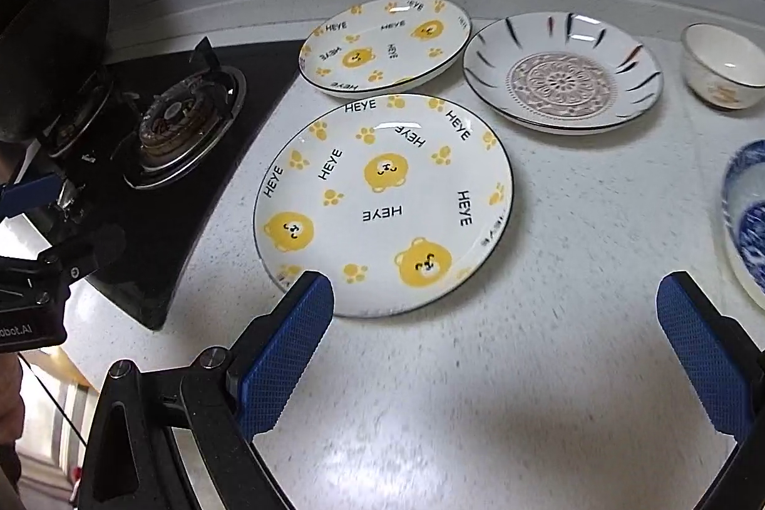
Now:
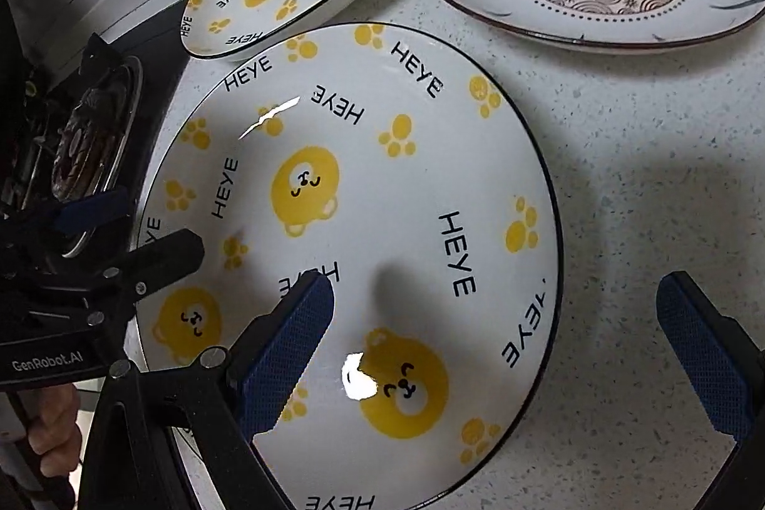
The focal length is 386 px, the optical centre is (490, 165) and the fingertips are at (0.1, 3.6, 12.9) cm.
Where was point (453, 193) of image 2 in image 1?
[466, 183]
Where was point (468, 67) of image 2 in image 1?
[483, 127]
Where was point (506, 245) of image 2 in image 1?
[488, 202]
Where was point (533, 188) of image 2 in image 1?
[504, 179]
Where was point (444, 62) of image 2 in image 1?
[472, 123]
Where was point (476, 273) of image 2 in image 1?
[472, 216]
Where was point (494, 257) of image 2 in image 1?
[482, 208]
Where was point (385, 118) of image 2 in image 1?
[437, 146]
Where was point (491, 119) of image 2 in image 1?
[491, 150]
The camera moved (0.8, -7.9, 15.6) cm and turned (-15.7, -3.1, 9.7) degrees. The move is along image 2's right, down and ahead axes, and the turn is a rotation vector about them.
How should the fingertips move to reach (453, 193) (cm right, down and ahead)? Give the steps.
In image 1: (466, 183)
Lens distortion: small
Corrected for the turn = (466, 183) rotated by (15.7, 3.1, -9.7) degrees = (481, 78)
Parallax in y = 78 - 193 = -115 px
Pixels from centre = 78 - 165 = -87 px
Depth = (focal length * move down - pixels from centre * move ahead) / parallax = (386 * (-7.9) - (-87) * 15.6) / (-115) = (-3049.4 - (-1357.2)) / (-115) = -1692.2 / (-115) = 14.7 cm
Right of the camera = (x - centre x) * depth / focal length = (453 - 490) * 14.7 / 386 = -1.4 cm
Down from the camera = (y - centre y) * depth / focal length = (193 - 165) * 14.7 / 386 = 1.1 cm
Offset = (right, down, depth) - fingertips = (-1.4, 1.1, 14.7) - (0.1, 3.6, 12.9) = (-1.5, -2.5, 1.8) cm
Would the fingertips close on that exact spot? no
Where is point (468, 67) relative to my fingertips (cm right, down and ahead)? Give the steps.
In image 1: (483, 127)
Lens distortion: small
Corrected for the turn = (483, 127) rotated by (15.7, 3.1, -9.7) degrees = (488, 15)
Parallax in y = 15 - 67 = -52 px
Pixels from centre = 15 - 165 = -150 px
Depth = (focal length * move down - pixels from centre * move ahead) / parallax = (386 * (-7.9) - (-150) * 15.6) / (-52) = (-3049.4 - (-2340)) / (-52) = -709.4 / (-52) = 13.6 cm
Right of the camera = (x - centre x) * depth / focal length = (468 - 490) * 13.6 / 386 = -0.8 cm
Down from the camera = (y - centre y) * depth / focal length = (67 - 165) * 13.6 / 386 = -3.5 cm
Offset = (right, down, depth) - fingertips = (-0.8, -3.5, 13.6) - (0.1, 3.6, 12.9) = (-0.9, -7.1, 0.7) cm
Would the fingertips close on that exact spot? no
